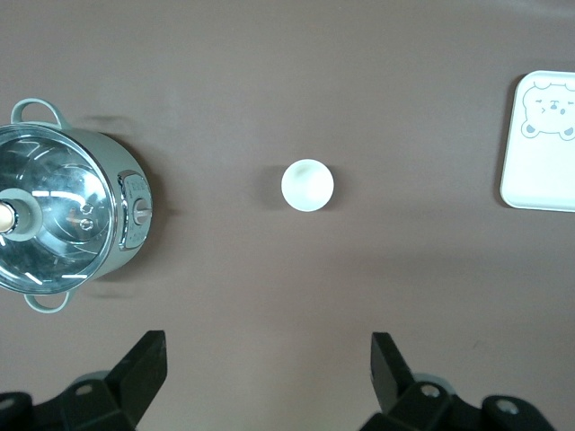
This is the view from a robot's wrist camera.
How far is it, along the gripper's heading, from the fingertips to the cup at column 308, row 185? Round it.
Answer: 15 in
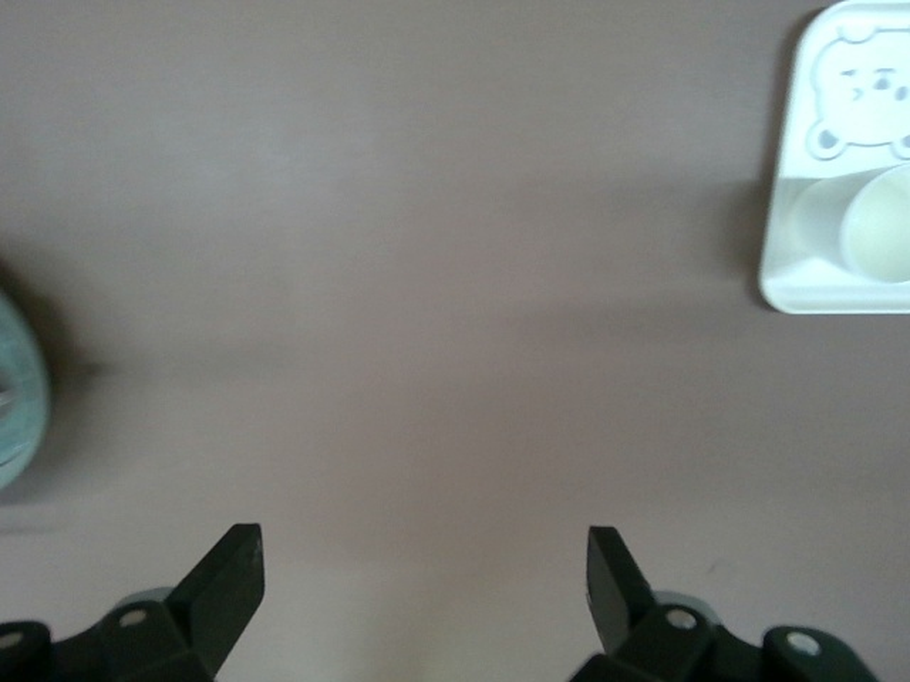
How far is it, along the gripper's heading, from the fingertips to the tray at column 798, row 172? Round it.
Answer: 10 in
